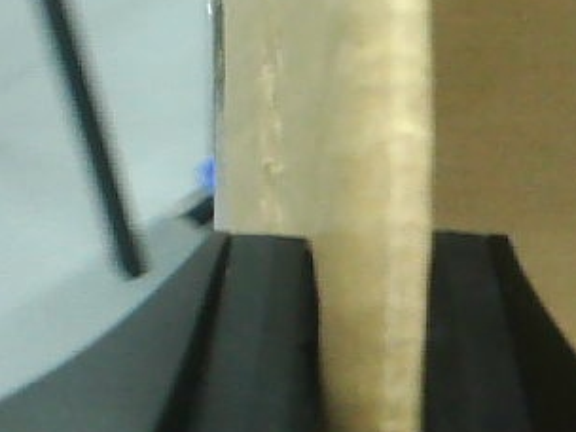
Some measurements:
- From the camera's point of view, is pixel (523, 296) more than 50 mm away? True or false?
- true
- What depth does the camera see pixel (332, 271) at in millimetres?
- 97 mm
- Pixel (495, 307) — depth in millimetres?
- 96 mm
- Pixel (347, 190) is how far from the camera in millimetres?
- 93 mm
